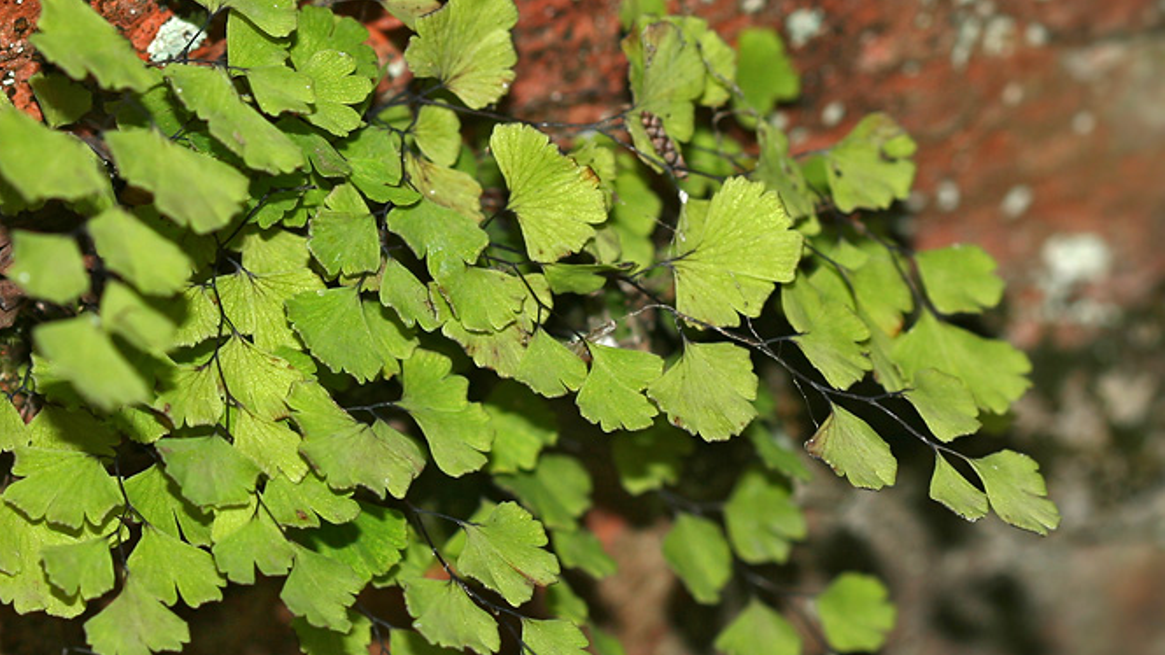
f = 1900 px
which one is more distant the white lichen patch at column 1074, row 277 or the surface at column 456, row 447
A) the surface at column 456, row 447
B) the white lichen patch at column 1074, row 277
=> B)
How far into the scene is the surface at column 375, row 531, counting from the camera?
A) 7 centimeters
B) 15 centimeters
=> B)
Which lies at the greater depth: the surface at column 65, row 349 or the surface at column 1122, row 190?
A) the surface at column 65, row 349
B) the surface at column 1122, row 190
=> B)
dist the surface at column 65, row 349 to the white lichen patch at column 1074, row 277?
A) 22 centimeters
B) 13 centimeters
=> B)
